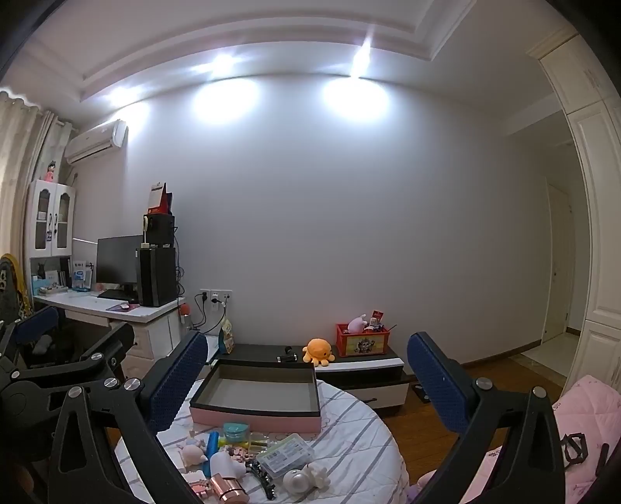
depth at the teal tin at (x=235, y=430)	13.9 inches
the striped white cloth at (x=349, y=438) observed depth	15.2 inches
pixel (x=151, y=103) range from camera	58.2 inches
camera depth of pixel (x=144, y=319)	42.1 inches
